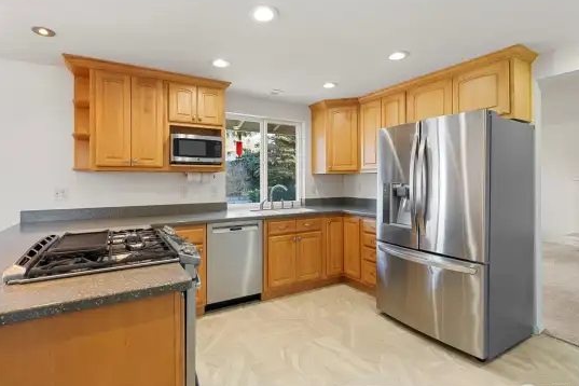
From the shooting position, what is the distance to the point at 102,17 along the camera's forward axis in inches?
73.8

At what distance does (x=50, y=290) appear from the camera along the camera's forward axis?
975 millimetres

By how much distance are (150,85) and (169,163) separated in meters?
0.76

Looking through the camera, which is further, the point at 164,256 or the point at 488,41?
the point at 488,41

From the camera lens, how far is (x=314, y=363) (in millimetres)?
2257

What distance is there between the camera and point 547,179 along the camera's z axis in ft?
20.7

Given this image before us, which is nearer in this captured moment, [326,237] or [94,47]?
[94,47]

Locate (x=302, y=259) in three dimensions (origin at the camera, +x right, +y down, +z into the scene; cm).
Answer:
(13, 74, 354)

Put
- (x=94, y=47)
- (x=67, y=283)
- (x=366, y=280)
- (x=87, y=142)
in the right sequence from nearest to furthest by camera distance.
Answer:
(x=67, y=283) < (x=94, y=47) < (x=87, y=142) < (x=366, y=280)

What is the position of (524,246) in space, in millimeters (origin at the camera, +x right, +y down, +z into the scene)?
(1841, 413, 2568)

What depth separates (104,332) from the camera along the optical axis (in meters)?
1.00

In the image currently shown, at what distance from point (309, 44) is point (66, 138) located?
2.37m

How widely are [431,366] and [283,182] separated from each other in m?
2.64

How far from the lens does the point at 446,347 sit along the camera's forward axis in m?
2.53

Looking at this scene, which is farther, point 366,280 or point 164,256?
point 366,280

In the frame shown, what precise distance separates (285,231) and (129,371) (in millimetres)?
2424

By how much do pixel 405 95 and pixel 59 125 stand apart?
3.49 m

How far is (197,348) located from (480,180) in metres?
2.40

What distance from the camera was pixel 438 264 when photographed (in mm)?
2474

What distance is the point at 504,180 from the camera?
93.1 inches

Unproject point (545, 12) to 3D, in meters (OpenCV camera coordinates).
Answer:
(1.59, -1.14, 1.98)

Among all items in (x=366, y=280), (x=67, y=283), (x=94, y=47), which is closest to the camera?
(x=67, y=283)

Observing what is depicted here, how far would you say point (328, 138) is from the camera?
4111 millimetres
